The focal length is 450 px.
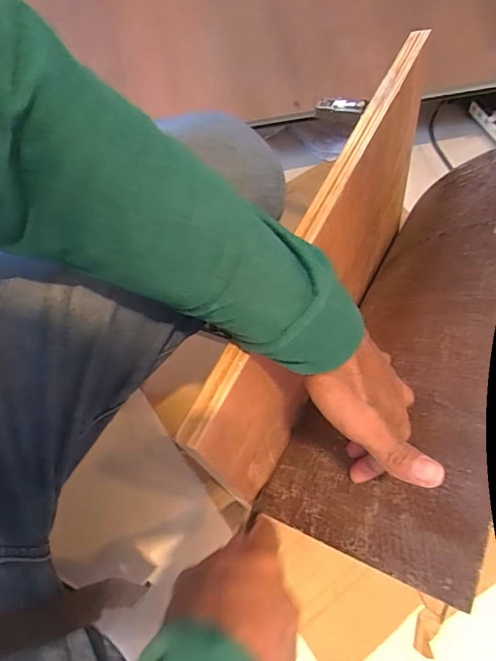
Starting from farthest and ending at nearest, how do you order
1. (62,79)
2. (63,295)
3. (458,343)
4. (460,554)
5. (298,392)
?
(298,392), (458,343), (460,554), (63,295), (62,79)

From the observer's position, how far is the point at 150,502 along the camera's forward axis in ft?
1.923

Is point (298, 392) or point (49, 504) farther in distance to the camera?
point (298, 392)

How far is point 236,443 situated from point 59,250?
20.0 cm

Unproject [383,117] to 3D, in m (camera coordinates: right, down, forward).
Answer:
(0.125, -0.197, 0.420)

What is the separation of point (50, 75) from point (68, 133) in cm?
2.2

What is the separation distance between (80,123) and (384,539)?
373 mm

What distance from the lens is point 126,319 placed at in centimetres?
32.3

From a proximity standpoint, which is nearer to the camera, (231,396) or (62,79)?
(62,79)

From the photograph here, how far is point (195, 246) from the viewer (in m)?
0.245

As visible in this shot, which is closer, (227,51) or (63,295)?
(63,295)

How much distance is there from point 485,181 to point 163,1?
0.619 metres

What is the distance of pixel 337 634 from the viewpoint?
521mm

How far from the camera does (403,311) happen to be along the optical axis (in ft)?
1.618

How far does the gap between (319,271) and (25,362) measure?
20.2 centimetres

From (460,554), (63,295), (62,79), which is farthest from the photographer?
(460,554)

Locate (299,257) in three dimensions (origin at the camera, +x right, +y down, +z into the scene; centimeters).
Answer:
(3.4, -4.8, 29.9)

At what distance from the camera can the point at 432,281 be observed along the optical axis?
0.488 meters

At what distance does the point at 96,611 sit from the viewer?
1.045 feet

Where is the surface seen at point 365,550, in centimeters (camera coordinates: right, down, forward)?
(10.0, 18.7, 38.5)

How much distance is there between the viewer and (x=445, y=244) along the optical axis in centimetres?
51.2

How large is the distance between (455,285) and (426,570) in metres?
0.268

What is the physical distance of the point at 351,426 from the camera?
31.3 centimetres
